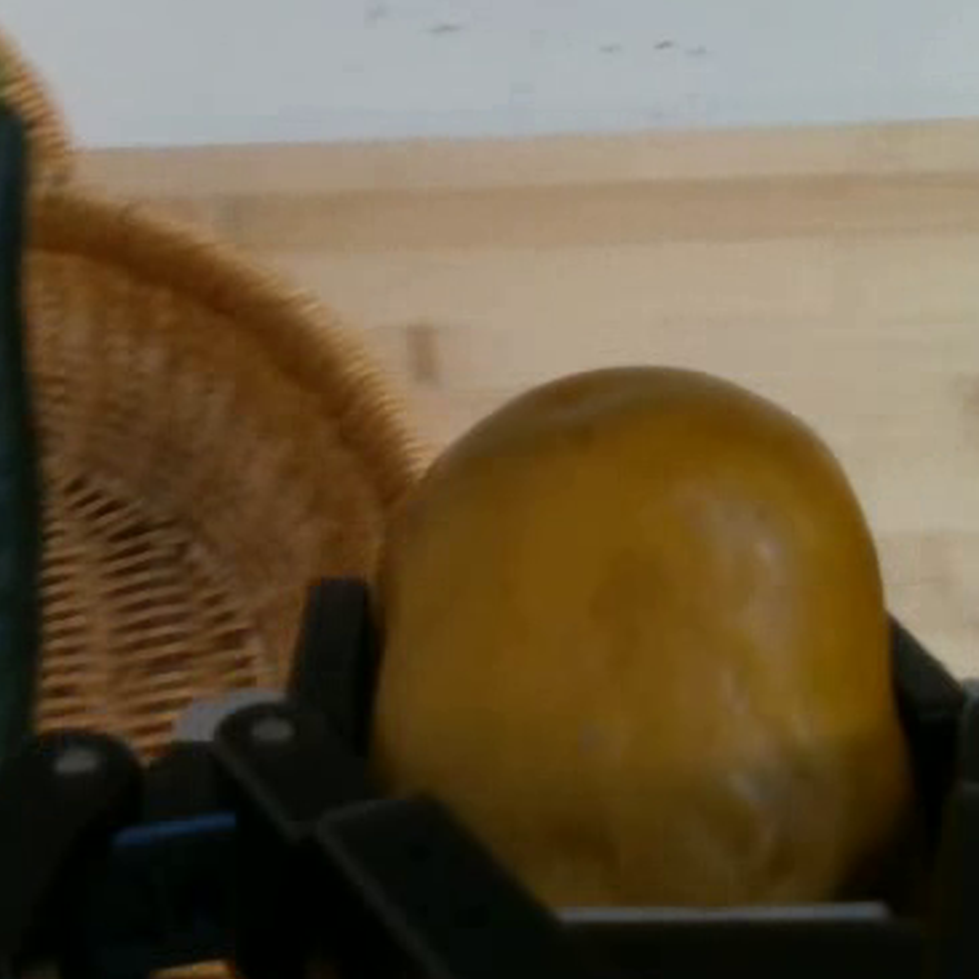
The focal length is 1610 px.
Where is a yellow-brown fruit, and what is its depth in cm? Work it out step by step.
Pixel: (637, 659)
Endpoints: (386, 637), (886, 637)
Size in the image = 886 − 386 = 500 px
Physical size ≈ 4.6 cm
Depth = focal length × physical size / size in the image = 1610 × 4.6 / 500 = 14.8 cm
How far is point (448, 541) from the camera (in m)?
0.158
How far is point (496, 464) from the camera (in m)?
0.160
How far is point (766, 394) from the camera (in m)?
0.454
